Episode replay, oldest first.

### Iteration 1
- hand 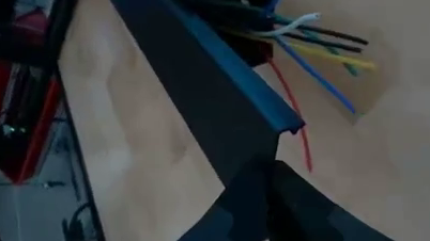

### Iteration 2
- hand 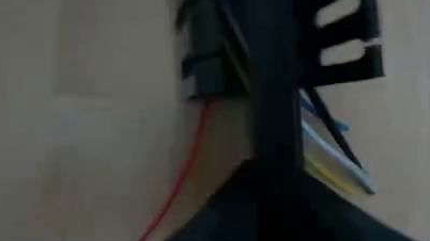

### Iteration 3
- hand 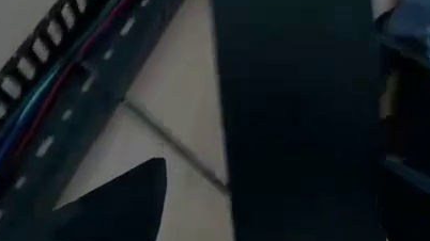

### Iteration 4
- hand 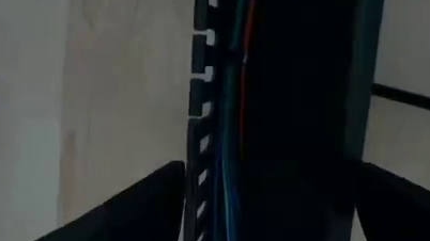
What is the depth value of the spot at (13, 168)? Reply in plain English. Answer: The spot at (13, 168) sits about 19.3 centimetres away.
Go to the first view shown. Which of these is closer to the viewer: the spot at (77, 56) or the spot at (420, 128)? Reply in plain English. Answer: The spot at (420, 128) is in front.
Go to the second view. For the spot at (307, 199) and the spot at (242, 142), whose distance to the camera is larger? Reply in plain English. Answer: Probably the spot at (242, 142).
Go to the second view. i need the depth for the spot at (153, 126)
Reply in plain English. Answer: Approximately 13.2 centimetres.
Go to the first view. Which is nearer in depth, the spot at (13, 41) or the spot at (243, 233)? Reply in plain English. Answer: Pretty sure it's the spot at (243, 233).
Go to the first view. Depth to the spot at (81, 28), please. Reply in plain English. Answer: Approximately 60.8 centimetres.
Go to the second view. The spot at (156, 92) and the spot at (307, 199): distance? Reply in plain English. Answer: Straight line: 7.6 centimetres.
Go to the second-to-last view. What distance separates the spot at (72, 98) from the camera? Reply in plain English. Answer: Estimated at 22.7 centimetres.
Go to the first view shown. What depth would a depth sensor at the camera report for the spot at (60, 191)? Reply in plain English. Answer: About 264.3 centimetres from the camera.
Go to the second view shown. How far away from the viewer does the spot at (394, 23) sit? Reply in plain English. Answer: Estimated at 15.1 centimetres.
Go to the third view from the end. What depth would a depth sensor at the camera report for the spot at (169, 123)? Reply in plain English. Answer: Close to 13.3 centimetres.
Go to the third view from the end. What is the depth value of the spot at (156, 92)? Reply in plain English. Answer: Around 13.3 centimetres.
